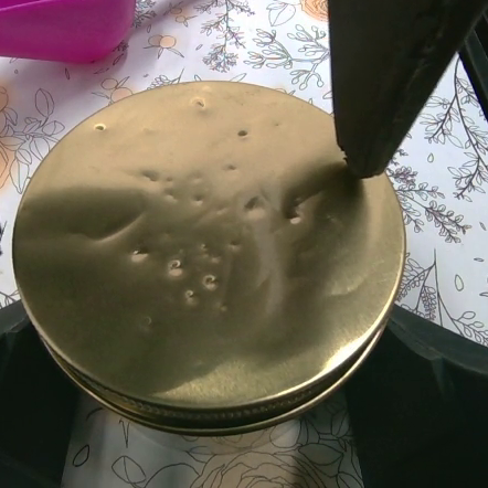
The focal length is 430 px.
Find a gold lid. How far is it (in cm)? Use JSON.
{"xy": [209, 267], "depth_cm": 8.2}
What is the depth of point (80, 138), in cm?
10.1
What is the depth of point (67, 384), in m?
0.117
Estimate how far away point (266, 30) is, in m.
0.240
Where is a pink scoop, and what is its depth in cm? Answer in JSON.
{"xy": [32, 8], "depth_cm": 16.3}
